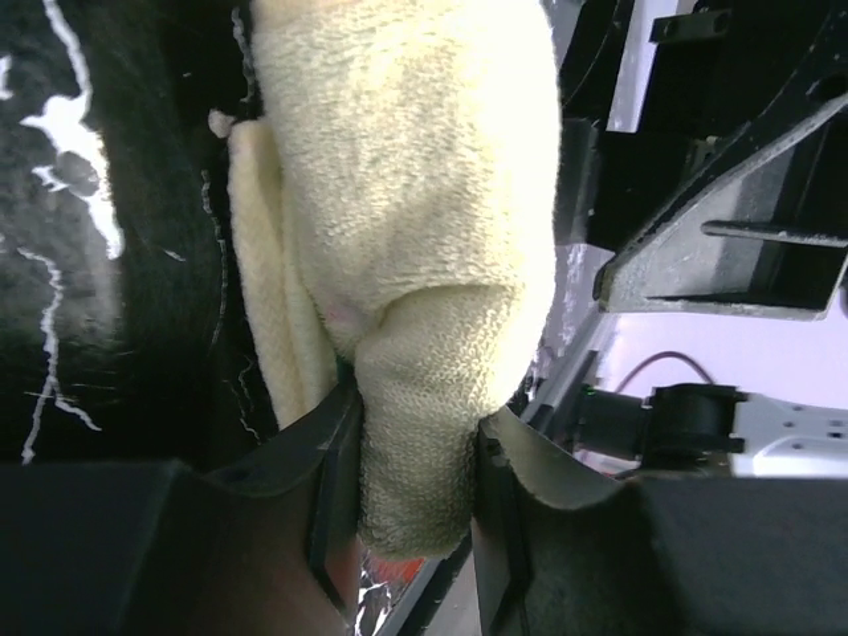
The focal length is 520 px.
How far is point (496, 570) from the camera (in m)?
0.096
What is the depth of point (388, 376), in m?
0.108
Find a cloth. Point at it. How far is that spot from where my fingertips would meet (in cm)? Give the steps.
Where the fingertips would meet: pixel (419, 390), depth ≈ 14.9 cm
Cloth: pixel (392, 182), depth ≈ 9.8 cm
Forward = object depth - fingertip depth = 9.8 - 14.9 = -5.1 cm
Right of the fingertips ≈ -0.4 cm
Down from the fingertips ≈ -4.6 cm
Total distance = √(forward² + right² + down²) = √((-5.1)² + (-0.4)² + (-4.6)²) = 6.9 cm
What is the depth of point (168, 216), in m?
0.101
